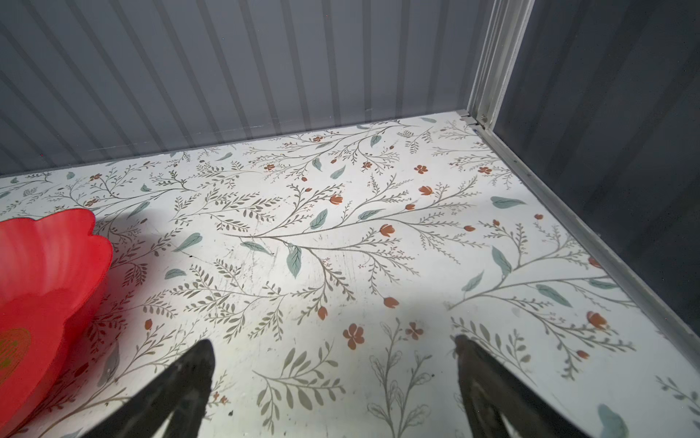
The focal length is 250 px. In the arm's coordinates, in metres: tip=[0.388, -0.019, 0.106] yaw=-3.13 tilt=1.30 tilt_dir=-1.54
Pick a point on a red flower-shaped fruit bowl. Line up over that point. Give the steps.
Red flower-shaped fruit bowl: pixel (54, 260)
Where the gripper would land: (349, 413)
Offset right in the image ~ -0.301 m
Offset up in the image ~ 0.126 m
Image right, in the arm's axes = (cos(yaw), sin(yaw)) = (cos(-3.13), sin(-3.13)) = (-1.000, -0.012)
Image up, in the arm's axes = (-sin(yaw), cos(yaw)) = (0.012, -1.000)
Move = offset right * image right + offset up * image up = -0.301 * (-1.000, -0.012) + 0.126 * (0.012, -1.000) = (0.303, -0.122) m
New position = tip + move = (0.388, -0.019) + (0.303, -0.122) = (0.691, -0.141) m
Distance to move = sqrt(0.303**2 + (-0.122)**2) = 0.327 m
Already lined up (within 0.02 m)? 0.327 >= 0.02, so no
